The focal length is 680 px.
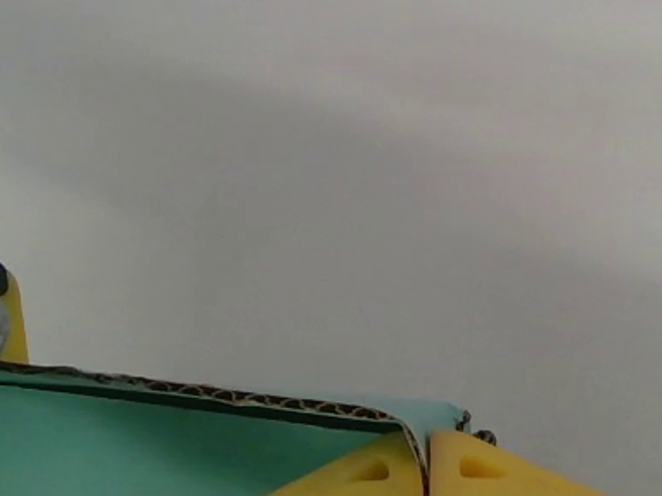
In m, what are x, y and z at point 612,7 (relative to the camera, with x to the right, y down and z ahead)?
(0.125, -0.107, 0.283)

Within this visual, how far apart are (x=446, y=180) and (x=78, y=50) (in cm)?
20.5

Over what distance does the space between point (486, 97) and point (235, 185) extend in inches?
4.31

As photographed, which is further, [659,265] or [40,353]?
[40,353]

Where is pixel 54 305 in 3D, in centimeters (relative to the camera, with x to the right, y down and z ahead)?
(-10.4, 2.1, 27.2)

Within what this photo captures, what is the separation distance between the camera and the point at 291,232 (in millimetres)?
263

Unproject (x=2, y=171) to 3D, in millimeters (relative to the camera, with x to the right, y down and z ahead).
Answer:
(-144, -34, 316)

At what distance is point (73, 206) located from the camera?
29.5cm

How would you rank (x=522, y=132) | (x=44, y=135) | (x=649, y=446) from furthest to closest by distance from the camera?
(x=44, y=135) > (x=522, y=132) > (x=649, y=446)

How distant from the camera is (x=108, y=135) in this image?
0.312 meters

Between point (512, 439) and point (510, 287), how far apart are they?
2.05 inches

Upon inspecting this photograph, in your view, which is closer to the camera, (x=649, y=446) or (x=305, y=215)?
(x=649, y=446)

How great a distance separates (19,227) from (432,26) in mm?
198

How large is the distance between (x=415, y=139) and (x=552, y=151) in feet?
0.180

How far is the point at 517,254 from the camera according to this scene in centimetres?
23.5

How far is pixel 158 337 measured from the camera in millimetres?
254

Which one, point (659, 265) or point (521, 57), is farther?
point (521, 57)

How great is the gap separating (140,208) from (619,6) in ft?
0.737

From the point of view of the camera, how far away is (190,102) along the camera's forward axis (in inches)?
12.25

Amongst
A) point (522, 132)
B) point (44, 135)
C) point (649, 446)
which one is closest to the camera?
point (649, 446)

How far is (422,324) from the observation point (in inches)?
9.11

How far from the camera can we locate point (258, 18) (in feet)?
1.085

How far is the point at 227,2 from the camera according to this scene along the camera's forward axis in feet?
1.122
